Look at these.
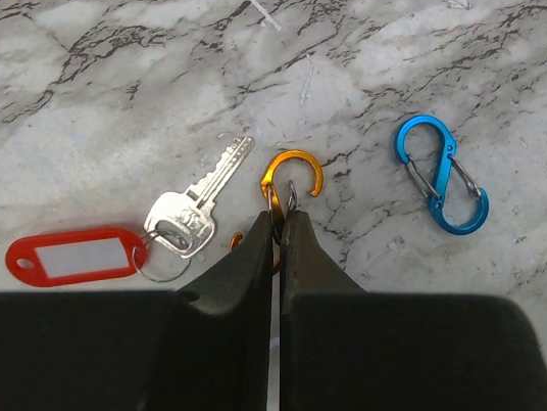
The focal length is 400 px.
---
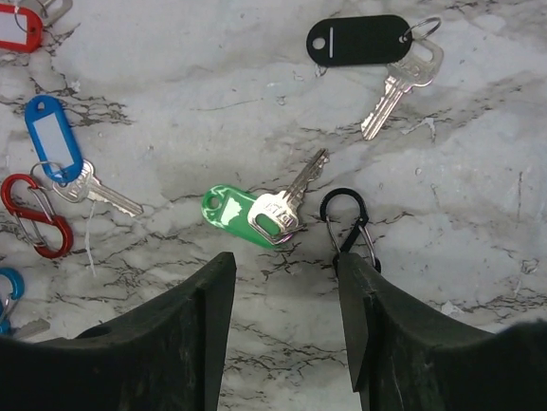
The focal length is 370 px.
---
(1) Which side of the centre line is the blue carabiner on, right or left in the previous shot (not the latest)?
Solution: right
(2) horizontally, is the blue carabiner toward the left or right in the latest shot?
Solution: left
